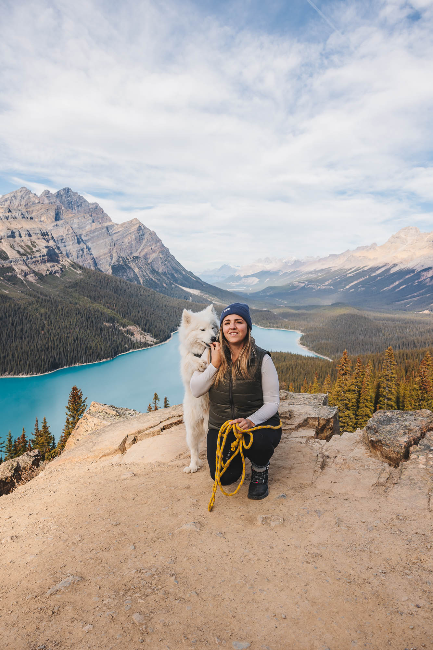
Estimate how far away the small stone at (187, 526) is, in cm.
370.5
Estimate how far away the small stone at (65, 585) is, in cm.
285.3
